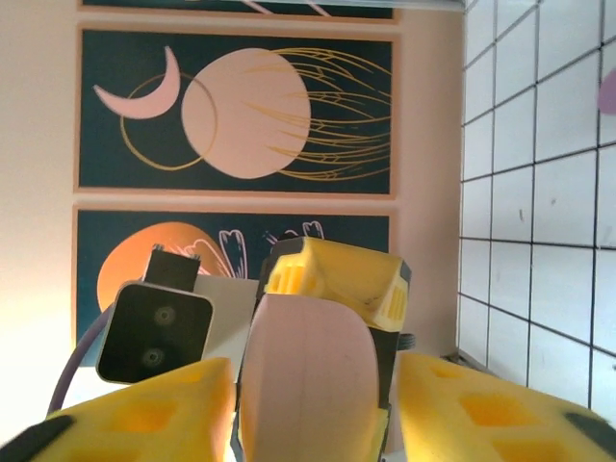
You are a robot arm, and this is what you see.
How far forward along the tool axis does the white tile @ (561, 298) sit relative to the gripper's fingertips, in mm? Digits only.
282

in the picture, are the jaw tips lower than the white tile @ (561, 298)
yes

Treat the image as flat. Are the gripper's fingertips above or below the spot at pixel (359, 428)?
above

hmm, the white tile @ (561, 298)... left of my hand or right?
right

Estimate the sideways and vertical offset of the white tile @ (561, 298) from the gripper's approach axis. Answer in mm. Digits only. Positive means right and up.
284, -182

